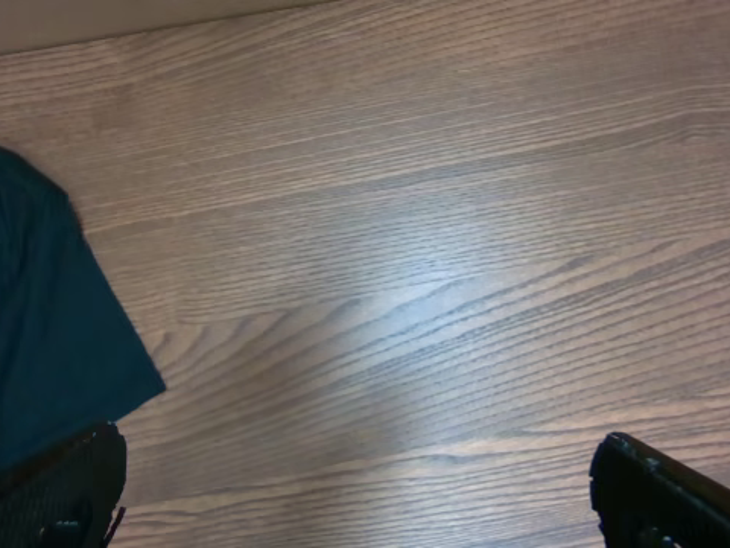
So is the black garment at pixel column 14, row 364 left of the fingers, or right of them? Looks like left.
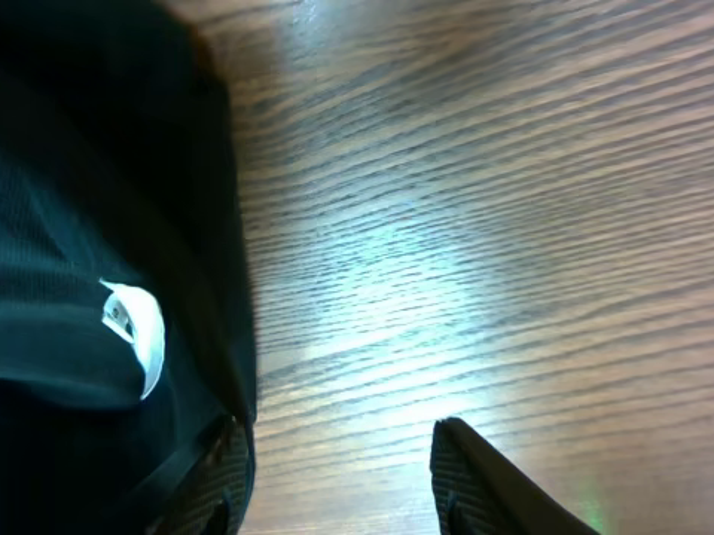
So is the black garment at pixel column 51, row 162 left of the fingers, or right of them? Looks like left.
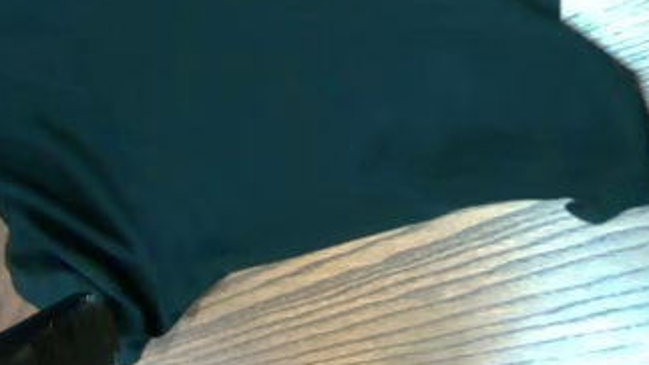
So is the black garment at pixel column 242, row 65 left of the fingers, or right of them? Looks like left.
